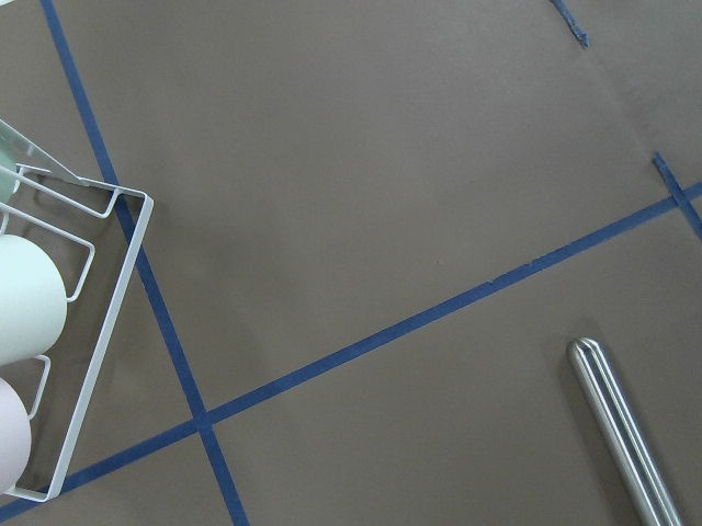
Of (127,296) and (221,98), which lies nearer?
(127,296)

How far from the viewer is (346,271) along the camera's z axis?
1.267 feet

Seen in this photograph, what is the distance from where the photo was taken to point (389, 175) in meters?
0.403

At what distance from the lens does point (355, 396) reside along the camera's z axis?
366mm

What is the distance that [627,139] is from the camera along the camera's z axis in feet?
1.336

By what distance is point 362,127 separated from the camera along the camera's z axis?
1.352ft

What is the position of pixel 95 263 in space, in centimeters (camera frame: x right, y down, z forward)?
(-19.5, -0.2, 38.9)

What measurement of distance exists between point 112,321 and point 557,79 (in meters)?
0.400

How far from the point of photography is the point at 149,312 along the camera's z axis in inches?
15.00

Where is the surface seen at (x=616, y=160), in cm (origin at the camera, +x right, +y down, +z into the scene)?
(21.0, -8.4, 40.4)

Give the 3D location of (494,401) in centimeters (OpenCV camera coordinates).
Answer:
(10.2, 9.7, 36.4)

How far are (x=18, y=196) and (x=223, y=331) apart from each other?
19.9 cm

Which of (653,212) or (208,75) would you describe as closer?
(653,212)

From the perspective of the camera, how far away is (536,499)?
349 mm

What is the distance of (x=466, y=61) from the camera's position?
42.4cm

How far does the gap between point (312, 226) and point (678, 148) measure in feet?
0.978

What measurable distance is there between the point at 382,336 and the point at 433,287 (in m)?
0.054

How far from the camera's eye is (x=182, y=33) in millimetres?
433

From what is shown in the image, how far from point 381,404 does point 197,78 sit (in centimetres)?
30.1

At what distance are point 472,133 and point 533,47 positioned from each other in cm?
9.6

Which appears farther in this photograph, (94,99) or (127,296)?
(94,99)
